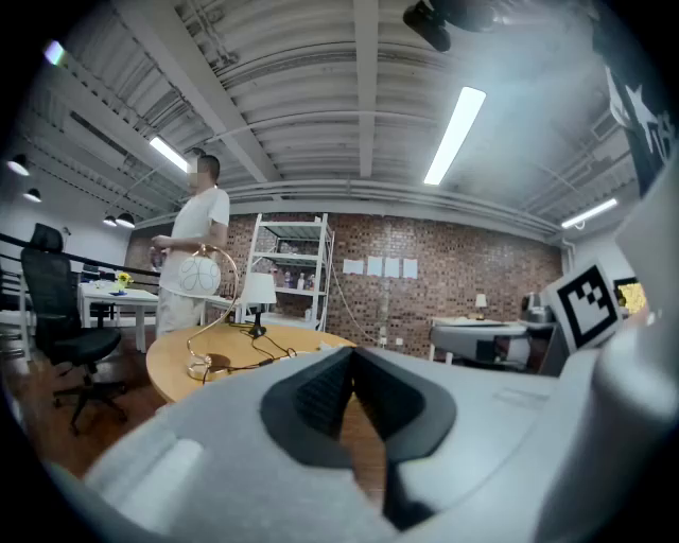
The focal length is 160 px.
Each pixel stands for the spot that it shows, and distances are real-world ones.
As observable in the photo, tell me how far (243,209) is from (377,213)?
2.279 metres

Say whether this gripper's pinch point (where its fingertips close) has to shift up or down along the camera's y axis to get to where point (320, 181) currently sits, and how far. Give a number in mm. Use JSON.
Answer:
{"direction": "up", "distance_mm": 1176}

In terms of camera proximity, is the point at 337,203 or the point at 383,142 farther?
the point at 337,203

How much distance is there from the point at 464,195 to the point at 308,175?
226.9 centimetres

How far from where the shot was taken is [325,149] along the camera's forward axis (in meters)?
1.689

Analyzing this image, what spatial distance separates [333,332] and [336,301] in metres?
0.427

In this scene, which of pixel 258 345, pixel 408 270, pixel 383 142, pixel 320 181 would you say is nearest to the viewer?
pixel 258 345

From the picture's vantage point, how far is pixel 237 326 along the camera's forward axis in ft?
2.799

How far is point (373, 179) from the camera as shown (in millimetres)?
2048

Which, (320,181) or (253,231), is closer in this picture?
(320,181)

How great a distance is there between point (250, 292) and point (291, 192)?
190.6 cm

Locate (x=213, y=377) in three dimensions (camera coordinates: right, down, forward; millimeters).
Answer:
(-339, 282, 298)

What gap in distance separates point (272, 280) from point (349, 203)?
6.268 ft

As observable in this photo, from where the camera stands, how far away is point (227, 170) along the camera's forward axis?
1.951m

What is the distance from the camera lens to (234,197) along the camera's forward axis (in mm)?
2210

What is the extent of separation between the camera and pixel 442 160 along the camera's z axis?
1177 millimetres

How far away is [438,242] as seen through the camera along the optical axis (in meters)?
2.177

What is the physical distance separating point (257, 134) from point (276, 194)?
2.995 feet

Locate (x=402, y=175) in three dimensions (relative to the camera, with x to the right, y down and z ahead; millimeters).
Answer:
(846, -1349, 2013)

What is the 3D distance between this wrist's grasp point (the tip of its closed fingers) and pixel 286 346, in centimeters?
72.6

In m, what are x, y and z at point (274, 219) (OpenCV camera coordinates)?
(-1.120, -0.813, 2.382)

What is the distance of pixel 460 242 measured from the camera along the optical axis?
2.155 m

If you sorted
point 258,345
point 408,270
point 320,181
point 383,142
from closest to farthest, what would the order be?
point 258,345
point 383,142
point 320,181
point 408,270

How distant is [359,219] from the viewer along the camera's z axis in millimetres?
2306

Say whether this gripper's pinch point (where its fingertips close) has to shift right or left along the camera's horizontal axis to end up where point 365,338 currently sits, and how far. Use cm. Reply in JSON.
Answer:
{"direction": "right", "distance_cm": 28.7}

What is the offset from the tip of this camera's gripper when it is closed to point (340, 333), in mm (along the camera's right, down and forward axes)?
(-57, 824, 1959)

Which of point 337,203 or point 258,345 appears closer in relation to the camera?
point 258,345
